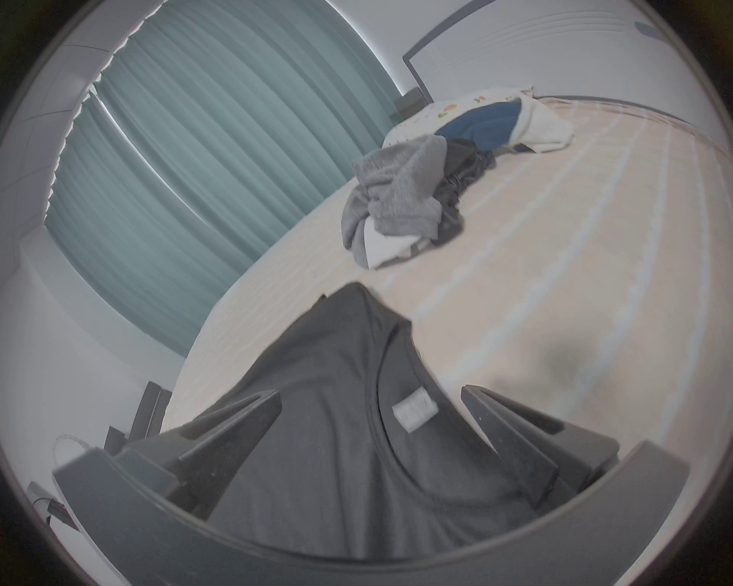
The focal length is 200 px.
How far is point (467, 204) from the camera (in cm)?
27.6

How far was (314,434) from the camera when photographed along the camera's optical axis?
0.176 metres

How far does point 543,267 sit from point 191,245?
6.299 feet

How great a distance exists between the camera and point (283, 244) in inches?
36.90

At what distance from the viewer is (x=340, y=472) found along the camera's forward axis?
5.37 inches

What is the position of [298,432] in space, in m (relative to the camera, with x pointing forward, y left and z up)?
(0.187, 0.075, -0.156)

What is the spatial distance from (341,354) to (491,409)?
0.177m

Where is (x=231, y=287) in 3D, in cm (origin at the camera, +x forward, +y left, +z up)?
(120.2, 91.9, 3.5)

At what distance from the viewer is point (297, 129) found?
1.029m

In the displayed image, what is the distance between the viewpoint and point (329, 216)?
0.716 metres

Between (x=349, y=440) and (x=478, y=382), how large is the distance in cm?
12.3

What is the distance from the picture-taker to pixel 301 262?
55.2cm

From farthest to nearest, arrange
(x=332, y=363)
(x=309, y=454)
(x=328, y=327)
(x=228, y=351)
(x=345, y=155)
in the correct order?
(x=345, y=155), (x=228, y=351), (x=328, y=327), (x=332, y=363), (x=309, y=454)

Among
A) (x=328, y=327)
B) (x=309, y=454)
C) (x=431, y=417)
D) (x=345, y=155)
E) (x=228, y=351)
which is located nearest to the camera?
(x=431, y=417)

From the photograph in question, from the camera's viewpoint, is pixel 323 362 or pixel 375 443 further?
pixel 323 362

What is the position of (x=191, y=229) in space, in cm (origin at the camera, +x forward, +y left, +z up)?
(116.1, 132.6, 48.3)

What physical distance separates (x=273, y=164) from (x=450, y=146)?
1.291 meters

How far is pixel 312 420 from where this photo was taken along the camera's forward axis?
189mm

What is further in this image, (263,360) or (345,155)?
(345,155)

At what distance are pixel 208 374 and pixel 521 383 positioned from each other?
72.9cm

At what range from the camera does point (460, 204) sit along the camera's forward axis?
28.7 cm

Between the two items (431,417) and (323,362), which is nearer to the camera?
(431,417)

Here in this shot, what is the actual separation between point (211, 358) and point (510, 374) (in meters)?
0.790
